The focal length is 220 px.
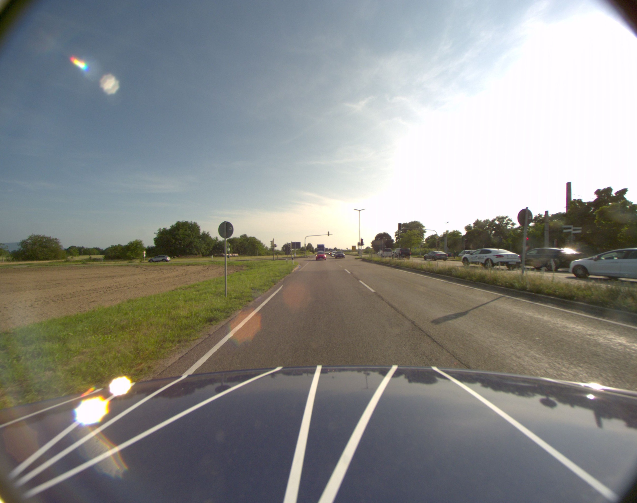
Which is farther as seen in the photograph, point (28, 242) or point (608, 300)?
point (28, 242)

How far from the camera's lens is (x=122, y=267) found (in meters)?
34.0

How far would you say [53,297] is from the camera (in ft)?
36.2

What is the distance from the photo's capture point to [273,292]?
371 inches

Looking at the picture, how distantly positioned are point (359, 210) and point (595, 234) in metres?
27.3

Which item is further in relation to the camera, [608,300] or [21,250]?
[21,250]

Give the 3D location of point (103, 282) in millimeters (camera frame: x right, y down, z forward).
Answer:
(-16054, 2139, 16599)

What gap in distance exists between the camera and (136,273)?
2434 centimetres

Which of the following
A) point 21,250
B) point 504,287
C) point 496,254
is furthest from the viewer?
point 21,250

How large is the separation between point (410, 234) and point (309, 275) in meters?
64.4

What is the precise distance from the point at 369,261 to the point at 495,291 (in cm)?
1761

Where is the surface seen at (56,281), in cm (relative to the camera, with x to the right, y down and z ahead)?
(-2165, 226, 1837)

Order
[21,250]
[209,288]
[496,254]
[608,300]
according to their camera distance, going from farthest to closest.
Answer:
[21,250], [496,254], [209,288], [608,300]

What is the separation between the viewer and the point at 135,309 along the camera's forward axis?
7521 mm

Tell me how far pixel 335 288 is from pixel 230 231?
476 centimetres

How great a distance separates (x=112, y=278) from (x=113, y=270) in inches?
481

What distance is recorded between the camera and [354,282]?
1080 cm

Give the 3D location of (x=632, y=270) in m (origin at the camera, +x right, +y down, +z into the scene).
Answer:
(12.61, 0.65, 9.00)

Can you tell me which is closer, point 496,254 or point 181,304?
point 181,304

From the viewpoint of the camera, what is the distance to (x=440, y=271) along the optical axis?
1153 cm

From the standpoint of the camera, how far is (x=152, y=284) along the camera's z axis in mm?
14662

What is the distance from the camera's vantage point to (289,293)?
8.80 m

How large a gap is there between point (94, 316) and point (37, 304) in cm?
534
